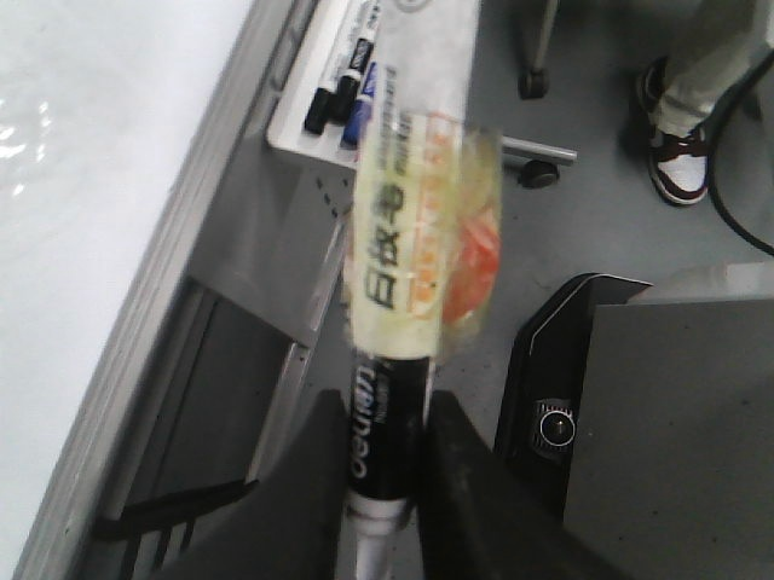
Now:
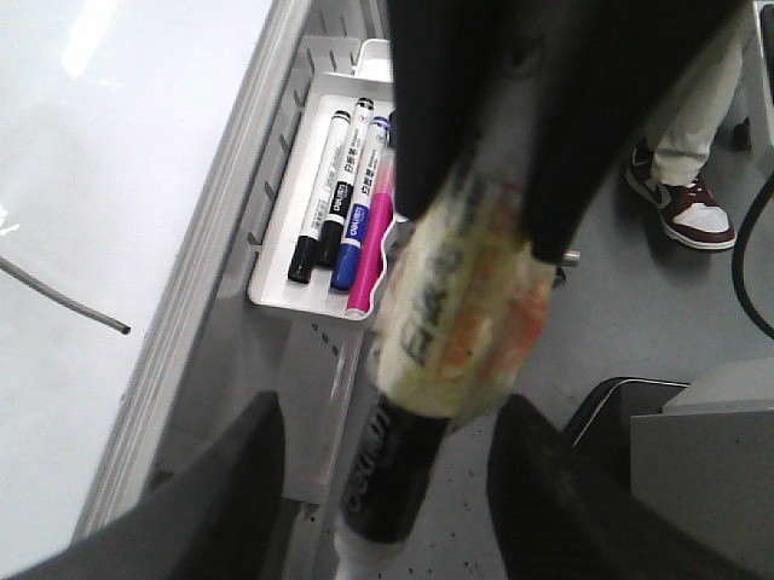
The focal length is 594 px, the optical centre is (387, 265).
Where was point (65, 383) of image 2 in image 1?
[128, 168]
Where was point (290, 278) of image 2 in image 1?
[306, 127]
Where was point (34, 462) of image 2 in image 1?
[103, 228]
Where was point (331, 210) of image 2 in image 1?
[350, 66]
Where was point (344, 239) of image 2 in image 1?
[359, 96]
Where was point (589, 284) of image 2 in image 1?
[579, 186]
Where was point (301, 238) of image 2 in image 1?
[319, 90]
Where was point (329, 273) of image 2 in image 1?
[342, 128]
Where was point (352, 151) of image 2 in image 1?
[376, 8]
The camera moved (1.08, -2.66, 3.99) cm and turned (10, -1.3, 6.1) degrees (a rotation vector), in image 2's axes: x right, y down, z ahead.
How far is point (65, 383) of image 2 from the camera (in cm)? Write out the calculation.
Match in image 1: (128, 168)
Lens distortion: small
Corrected for the turn = (128, 168) rotated by (-10, 1.3, -6.1) degrees = (143, 299)
Parallax in y = 299 - 383 = -84 px
Pixels from centre = 299 - 265 = 34 px
Depth = (focal length · move down - pixels from centre · move ahead) / parallax = (594 · (-2.66) - 34 · 3.99) / (-84) = (-1580.04 - 135.66) / (-84) = -1715.7 / (-84) = 20.4 cm
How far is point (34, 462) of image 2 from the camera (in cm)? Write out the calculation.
Match in image 1: (103, 228)
Lens distortion: small
Corrected for the turn = (103, 228) rotated by (-10, 1.3, -6.1) degrees = (120, 361)
Parallax in y = 361 - 462 = -101 px
Pixels from centre = 361 - 265 = 96 px
Depth = (focal length · move down - pixels from centre · move ahead) / parallax = (594 · (-2.66) - 96 · 3.99) / (-101) = (-1580.04 - 383.04) / (-101) = -1963.08 / (-101) = 19.4 cm
